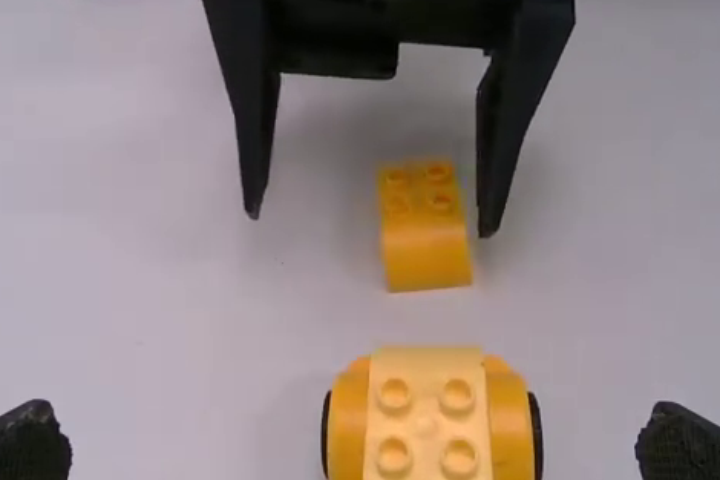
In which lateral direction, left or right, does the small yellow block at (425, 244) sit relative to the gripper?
right
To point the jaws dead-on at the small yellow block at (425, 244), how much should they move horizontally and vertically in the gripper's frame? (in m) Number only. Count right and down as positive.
[0.029, 0.033]
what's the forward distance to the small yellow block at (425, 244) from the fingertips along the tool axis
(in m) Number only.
0.123
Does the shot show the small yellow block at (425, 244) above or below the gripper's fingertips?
above
